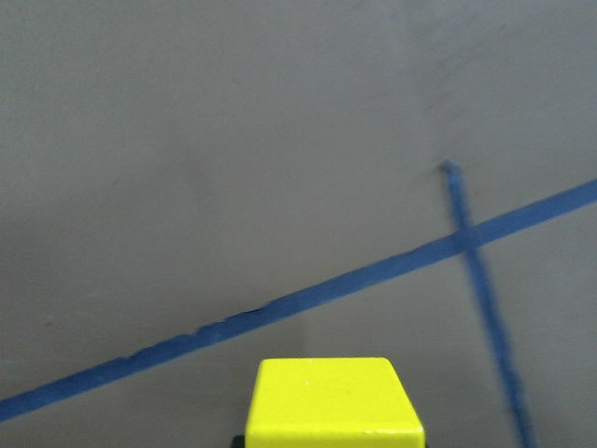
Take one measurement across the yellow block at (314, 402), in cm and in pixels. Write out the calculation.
Physical size: about 4.8 cm
Endpoints: (252, 402), (409, 402)
Size in the image = 409 - 252 = 157 px
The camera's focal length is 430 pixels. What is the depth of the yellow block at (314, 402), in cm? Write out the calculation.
Depth = focal length * physical size / size in the image = 430 * 4.8 / 157 = 13.1 cm
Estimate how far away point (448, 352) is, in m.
0.203
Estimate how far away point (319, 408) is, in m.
0.130
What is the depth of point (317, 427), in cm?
12.1
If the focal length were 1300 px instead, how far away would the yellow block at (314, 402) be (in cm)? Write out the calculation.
Depth = focal length * physical size / size in the image = 1300 * 4.8 / 157 = 39.7 cm
